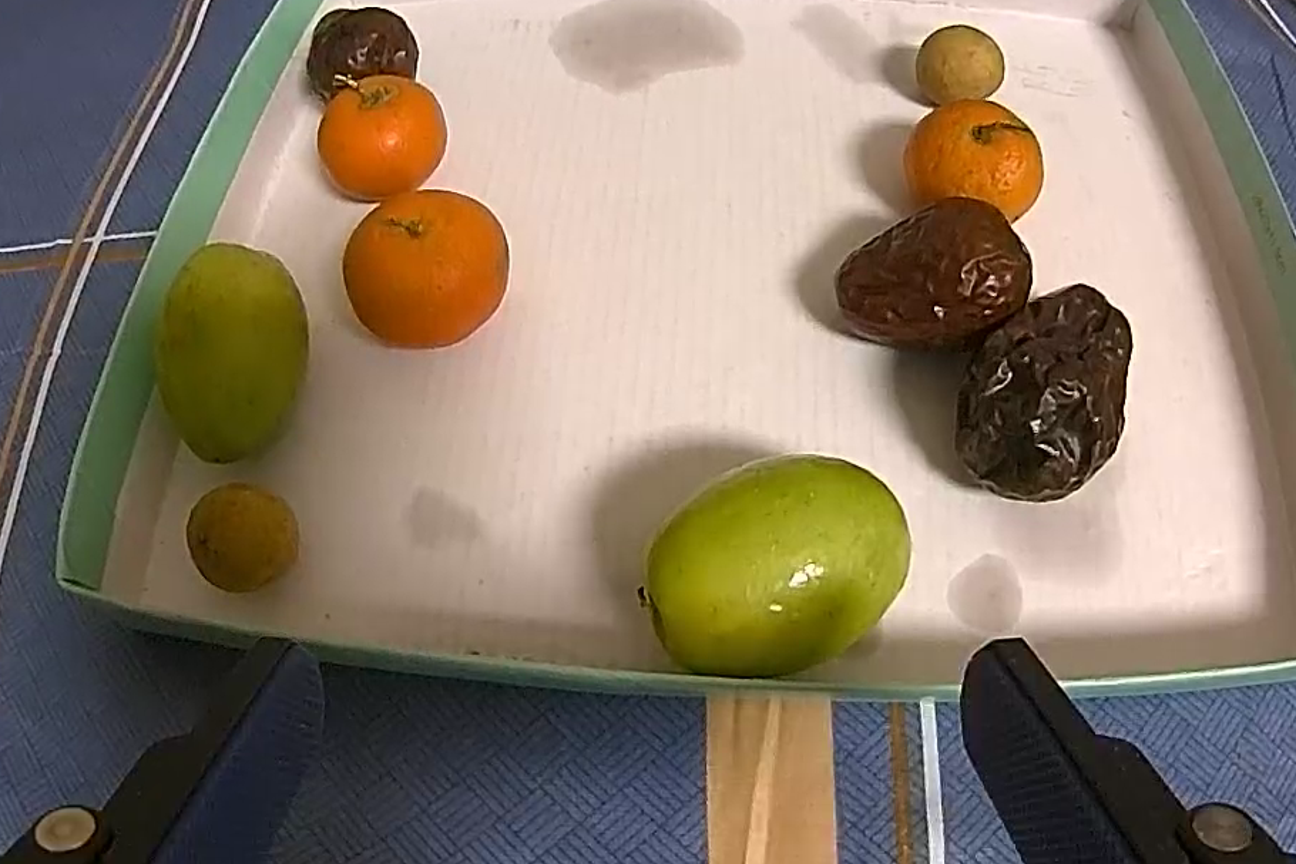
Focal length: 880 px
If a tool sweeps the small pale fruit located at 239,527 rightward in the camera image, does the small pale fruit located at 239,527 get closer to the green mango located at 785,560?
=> yes
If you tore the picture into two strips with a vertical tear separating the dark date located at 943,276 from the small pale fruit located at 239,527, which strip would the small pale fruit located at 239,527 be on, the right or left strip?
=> left
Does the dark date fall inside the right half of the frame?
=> yes
